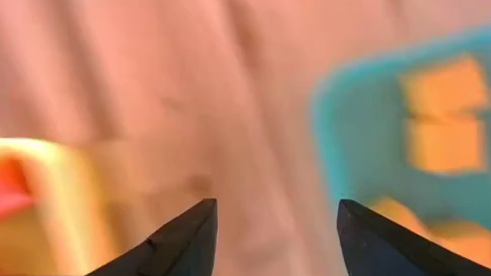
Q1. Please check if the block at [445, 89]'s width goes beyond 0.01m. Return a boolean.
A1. True

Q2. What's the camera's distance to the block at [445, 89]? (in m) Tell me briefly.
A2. 0.182m.

